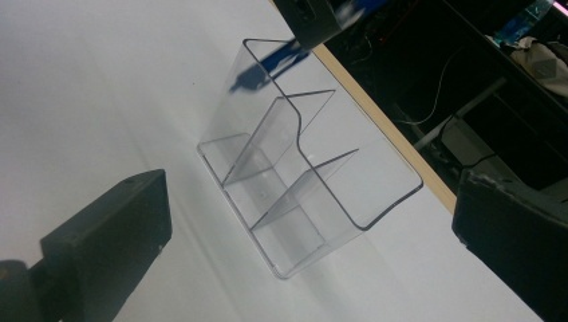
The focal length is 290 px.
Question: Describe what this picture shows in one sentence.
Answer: A see-through organizer with dividers sits on a white table between dark gripper fingers, with a blue pen-like object at its top end and a dark, cluttered area beyond the table's edge.

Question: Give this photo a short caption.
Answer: Desk organizer seen from a robot gripper

Question: Out of the organizer at column 300, row 175 and point column 355, row 189, which is closer in?
Answer: The organizer at column 300, row 175.

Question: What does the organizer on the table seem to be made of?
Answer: It seems to be made of clear plastic.

Question: Does the camera see point column 551, row 161 from a shorter distance than point column 386, row 283?
Answer: No.

